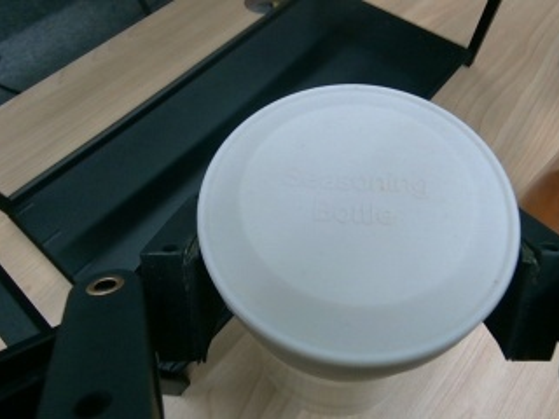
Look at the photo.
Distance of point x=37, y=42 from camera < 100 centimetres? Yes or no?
no

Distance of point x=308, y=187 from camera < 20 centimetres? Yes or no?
yes

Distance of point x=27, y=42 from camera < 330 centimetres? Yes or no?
yes

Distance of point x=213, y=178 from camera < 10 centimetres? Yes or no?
yes

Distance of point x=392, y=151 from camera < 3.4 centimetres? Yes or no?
no

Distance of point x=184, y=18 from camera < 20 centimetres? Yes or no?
no

